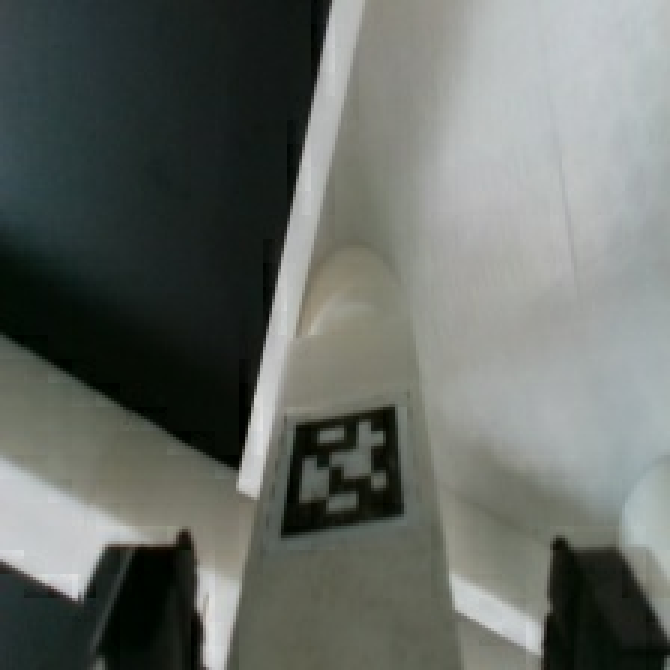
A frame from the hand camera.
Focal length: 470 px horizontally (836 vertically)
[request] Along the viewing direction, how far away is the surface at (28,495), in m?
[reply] 0.131
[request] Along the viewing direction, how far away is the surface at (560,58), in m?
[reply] 0.128
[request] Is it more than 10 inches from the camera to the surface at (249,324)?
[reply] no
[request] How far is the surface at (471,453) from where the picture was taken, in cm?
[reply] 15.7
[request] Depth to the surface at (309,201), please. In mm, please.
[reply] 109
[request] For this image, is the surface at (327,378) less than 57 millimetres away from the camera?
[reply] no
